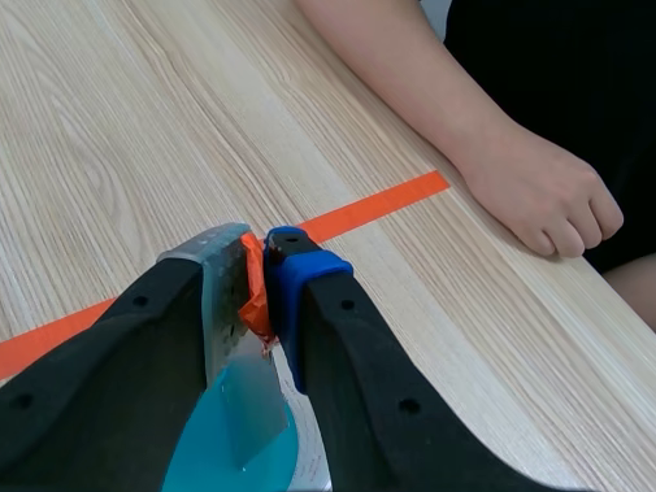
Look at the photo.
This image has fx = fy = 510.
Input: How far is the blue liquid located at (211, 482) from me, looking through this camera?
a) 0.071 m
b) 0.128 m
c) 0.231 m
Output: c
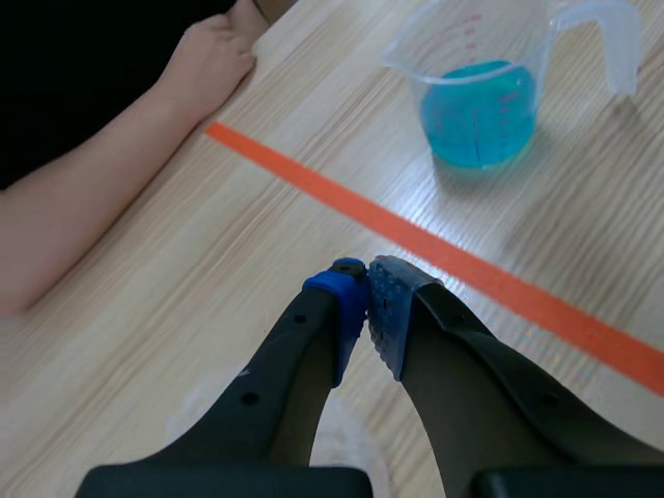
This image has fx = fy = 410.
Input: How far is the spot at pixel (350, 116) from me, looking through this camera?
a) 0.258 m
b) 0.744 m
c) 0.522 m
d) 0.367 m
Output: d
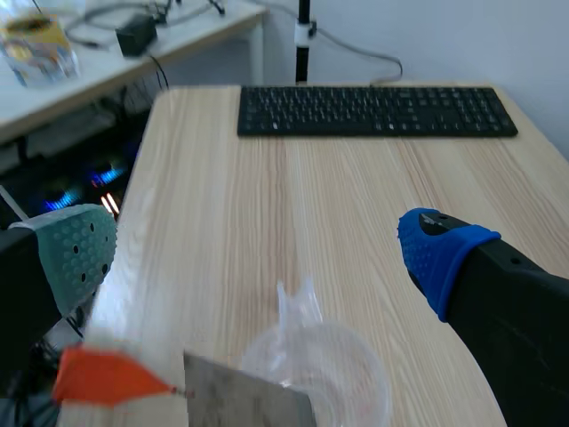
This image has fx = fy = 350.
Input: How far is the spot at pixel (317, 124) from me, looking through this camera?
a) 1.058 m
b) 0.733 m
c) 0.507 m
d) 0.351 m
Output: c
